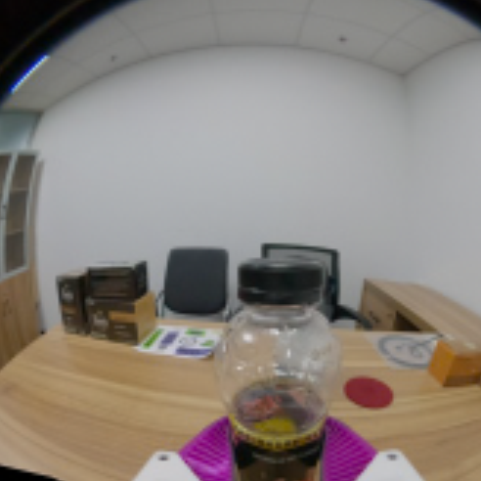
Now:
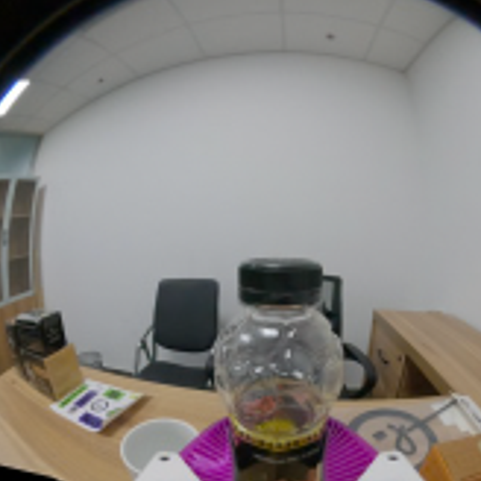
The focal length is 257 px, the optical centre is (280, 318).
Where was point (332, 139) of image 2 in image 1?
[332, 131]
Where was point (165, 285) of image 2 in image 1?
[176, 253]
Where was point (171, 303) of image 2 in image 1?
[181, 270]
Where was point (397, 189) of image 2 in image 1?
[385, 178]
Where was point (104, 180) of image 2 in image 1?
[109, 153]
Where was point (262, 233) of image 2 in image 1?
[265, 209]
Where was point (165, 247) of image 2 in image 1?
[172, 219]
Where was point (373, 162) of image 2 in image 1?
[366, 154]
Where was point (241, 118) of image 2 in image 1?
[251, 105]
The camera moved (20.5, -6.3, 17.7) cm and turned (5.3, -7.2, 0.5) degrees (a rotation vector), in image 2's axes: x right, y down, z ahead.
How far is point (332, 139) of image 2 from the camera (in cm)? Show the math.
Match in image 1: (332, 131)
Lens distortion: too large to triangulate
Depth by eye ≈ 125.7 cm
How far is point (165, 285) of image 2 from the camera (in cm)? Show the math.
Match in image 1: (176, 253)
Lens distortion: too large to triangulate
Depth by eye ≈ 130.6 cm
